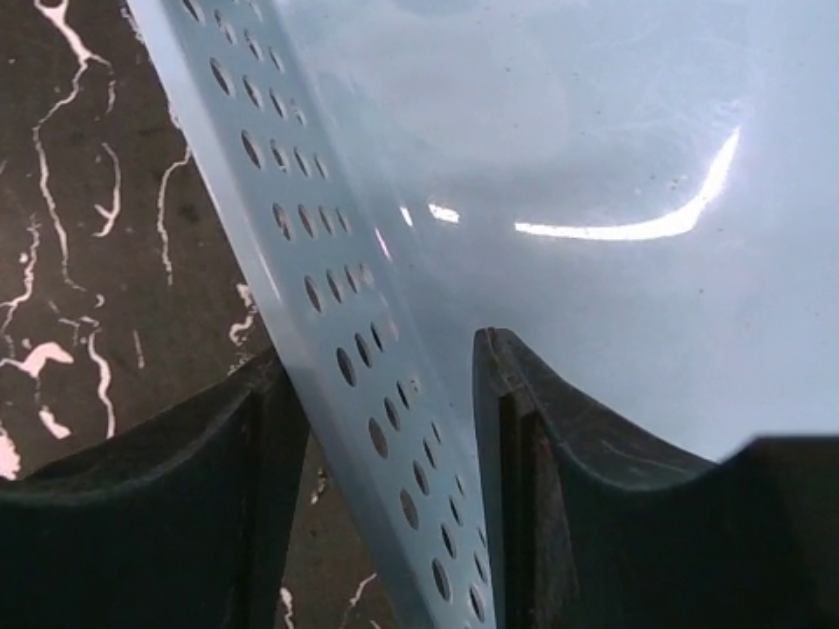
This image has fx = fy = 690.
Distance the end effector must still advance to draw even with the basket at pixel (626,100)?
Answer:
7.3 centimetres.
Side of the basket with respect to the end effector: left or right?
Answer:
Right.
